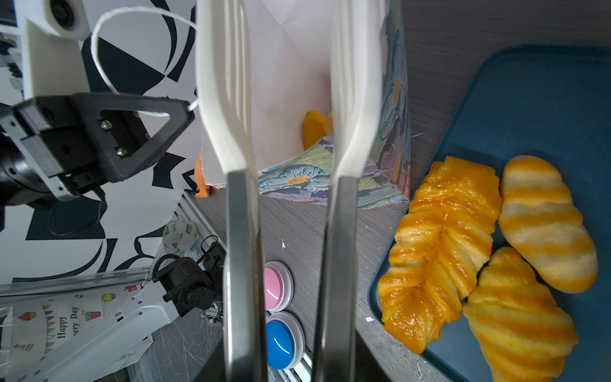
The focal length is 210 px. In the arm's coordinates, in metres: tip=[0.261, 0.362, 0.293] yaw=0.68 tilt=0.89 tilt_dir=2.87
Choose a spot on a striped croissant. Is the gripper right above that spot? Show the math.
Striped croissant: pixel (440, 252)
Going straight down, the gripper lands at: (289, 315)
Error right in the picture ≈ 0.054 m
Error up in the picture ≈ 0.018 m
Picture right, in the arm's axes = (cos(yaw), sin(yaw)) = (cos(0.68), sin(0.68)) = (0.778, 0.629)
Picture up, in the arm's axes = (-sin(yaw), cos(yaw)) = (-0.629, 0.778)
Move = error right × picture right + error up × picture up = 0.054 × (0.778, 0.629) + 0.018 × (-0.629, 0.778) = (0.031, 0.048) m
New position = tip + move = (0.261, 0.362) + (0.031, 0.048) = (0.292, 0.410) m
Distance to move = √(0.031² + 0.048²) = 0.057 m
Lined up (within 0.02 m)? 0.057 ≥ 0.02, so no
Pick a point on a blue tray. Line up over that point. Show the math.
Blue tray: pixel (535, 108)
Going straight down, the gripper lands at: (289, 315)
Error right in the picture ≈ 0.164 m
Error up in the picture ≈ 0.172 m
Picture right, in the arm's axes = (cos(yaw), sin(yaw)) = (cos(0.68), sin(0.68)) = (0.778, 0.629)
Picture up, in the arm's axes = (-sin(yaw), cos(yaw)) = (-0.629, 0.778)
Move = error right × picture right + error up × picture up = 0.164 × (0.778, 0.629) + 0.172 × (-0.629, 0.778) = (0.019, 0.237) m
New position = tip + move = (0.261, 0.362) + (0.019, 0.237) = (0.280, 0.599) m
Distance to move = √(0.019² + 0.237²) = 0.238 m
Already lined up (within 0.02 m)? 0.238 ≥ 0.02, so no
